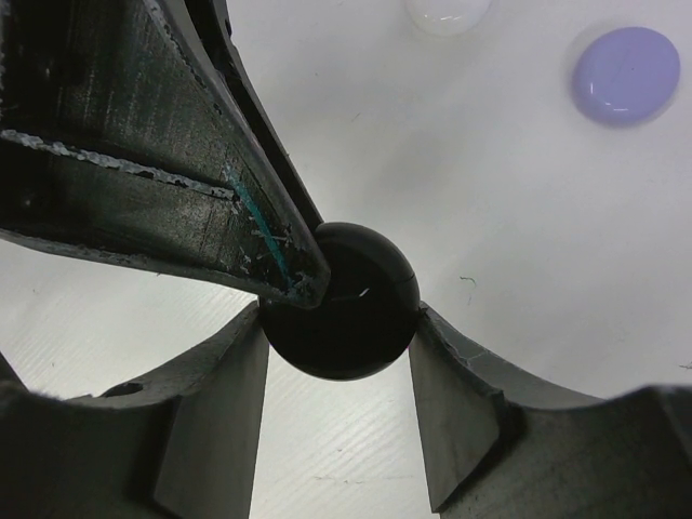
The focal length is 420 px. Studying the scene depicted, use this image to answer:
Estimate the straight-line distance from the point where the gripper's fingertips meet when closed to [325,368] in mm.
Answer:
30

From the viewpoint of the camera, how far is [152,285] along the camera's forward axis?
0.986 feet

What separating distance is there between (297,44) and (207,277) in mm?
220

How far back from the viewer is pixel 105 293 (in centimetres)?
31.0

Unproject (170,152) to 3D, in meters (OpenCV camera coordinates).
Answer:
(-0.040, -0.025, 0.096)

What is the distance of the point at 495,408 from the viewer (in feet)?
0.207

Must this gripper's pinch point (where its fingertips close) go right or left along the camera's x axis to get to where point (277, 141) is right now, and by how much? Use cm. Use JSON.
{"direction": "left", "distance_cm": 1.9}

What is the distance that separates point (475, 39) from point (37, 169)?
24.1 cm

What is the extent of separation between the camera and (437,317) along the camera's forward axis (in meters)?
0.124

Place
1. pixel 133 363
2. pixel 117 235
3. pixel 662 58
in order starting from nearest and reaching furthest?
pixel 117 235 → pixel 662 58 → pixel 133 363

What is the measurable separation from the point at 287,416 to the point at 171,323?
0.105 metres

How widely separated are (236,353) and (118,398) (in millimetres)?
34

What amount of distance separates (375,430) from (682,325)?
184 mm

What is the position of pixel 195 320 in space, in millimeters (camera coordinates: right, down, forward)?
(-105, 42, 294)

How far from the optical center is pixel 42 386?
0.324 meters

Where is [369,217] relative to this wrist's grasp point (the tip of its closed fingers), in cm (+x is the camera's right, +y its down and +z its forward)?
(1.6, -4.4, 11.6)

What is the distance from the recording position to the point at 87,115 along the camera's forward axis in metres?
0.092

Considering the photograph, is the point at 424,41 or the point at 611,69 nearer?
the point at 611,69

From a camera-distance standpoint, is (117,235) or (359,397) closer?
(117,235)

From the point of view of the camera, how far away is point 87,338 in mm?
314

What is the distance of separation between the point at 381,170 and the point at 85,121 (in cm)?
19.0

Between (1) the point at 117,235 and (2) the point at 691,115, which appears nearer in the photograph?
(1) the point at 117,235

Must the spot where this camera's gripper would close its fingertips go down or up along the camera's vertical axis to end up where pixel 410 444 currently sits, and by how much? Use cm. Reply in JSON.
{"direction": "down", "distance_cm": 9.8}

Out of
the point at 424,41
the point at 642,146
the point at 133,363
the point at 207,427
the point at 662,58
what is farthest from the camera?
the point at 133,363

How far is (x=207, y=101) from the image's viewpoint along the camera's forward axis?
9.2 centimetres

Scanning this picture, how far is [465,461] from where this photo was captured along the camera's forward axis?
0.078m

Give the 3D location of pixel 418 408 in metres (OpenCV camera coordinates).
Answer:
(0.022, 0.044, 0.126)
